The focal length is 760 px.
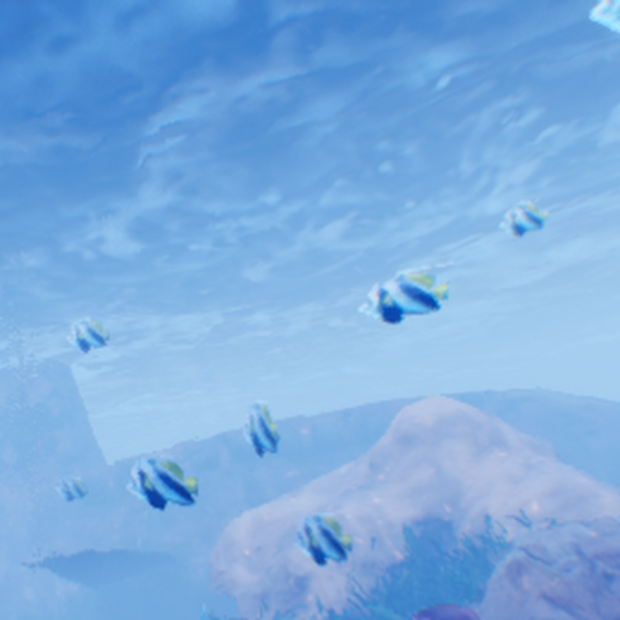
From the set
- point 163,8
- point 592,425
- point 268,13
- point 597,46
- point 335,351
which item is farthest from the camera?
point 335,351

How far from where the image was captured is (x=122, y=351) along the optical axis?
3695 cm

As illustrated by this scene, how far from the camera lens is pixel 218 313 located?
3403cm

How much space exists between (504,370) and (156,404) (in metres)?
38.1

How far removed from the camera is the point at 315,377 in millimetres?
59175

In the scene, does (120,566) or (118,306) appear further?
(118,306)

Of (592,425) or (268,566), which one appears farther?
(592,425)

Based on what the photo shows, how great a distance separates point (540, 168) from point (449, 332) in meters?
26.4

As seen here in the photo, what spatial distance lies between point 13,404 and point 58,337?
5.34 m

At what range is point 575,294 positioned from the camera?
4820cm

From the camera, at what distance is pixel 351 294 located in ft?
119

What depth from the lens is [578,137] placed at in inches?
962

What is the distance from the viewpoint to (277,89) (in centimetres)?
1715

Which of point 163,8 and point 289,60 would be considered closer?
point 163,8

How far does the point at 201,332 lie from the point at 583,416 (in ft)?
58.2

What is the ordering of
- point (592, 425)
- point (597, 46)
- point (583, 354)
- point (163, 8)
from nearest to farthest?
point (163, 8) < point (597, 46) < point (592, 425) < point (583, 354)

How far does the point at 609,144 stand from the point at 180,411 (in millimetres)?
43043

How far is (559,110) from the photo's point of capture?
22.3 meters

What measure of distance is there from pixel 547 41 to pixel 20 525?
19615 mm

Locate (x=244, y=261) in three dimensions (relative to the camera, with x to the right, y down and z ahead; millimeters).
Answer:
(-2526, -1641, 27800)

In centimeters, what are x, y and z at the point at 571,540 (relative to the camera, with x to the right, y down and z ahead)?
(360, 339, 1182)

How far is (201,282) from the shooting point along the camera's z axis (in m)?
29.0

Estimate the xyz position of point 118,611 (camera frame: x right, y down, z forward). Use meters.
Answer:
(-5.78, 9.20, 21.70)
